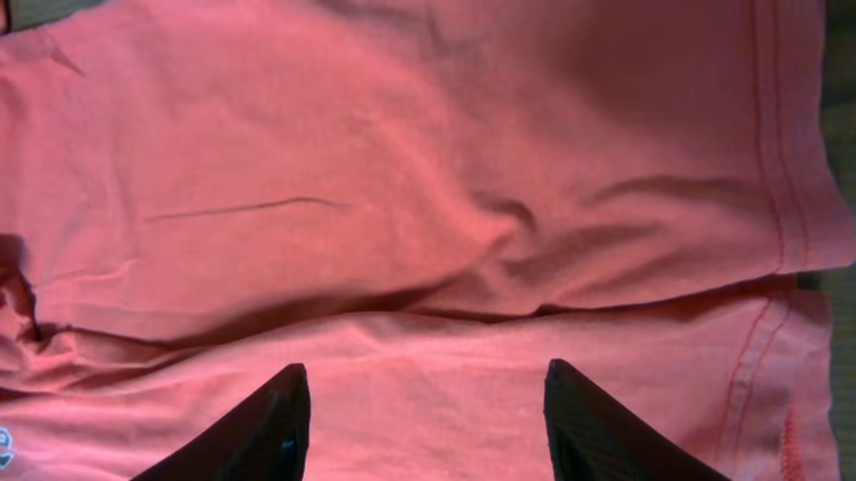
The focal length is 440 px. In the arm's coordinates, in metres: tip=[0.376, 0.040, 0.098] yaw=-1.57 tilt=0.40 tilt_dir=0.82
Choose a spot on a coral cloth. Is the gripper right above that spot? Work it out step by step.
Coral cloth: pixel (289, 161)
Spot straight below the gripper: (496, 280)
Error right in the picture ≈ -0.106 m
Error up in the picture ≈ 0.053 m
Picture right, in the arm's axes = (cos(yaw), sin(yaw)) = (cos(-1.57), sin(-1.57)) = (0.001, -1.000)
Picture up, in the arm's axes = (-sin(yaw), cos(yaw)) = (1.000, 0.001)
Move = error right * picture right + error up * picture up = -0.106 * (0.001, -1.000) + 0.053 * (1.000, 0.001) = (0.053, 0.106) m
New position = tip + move = (0.376, 0.040) + (0.053, 0.106) = (0.429, 0.146) m
Distance to move = sqrt(0.053^2 + 0.106^2) = 0.119 m
Lined up (within 0.02 m)? 0.119 >= 0.02, so no
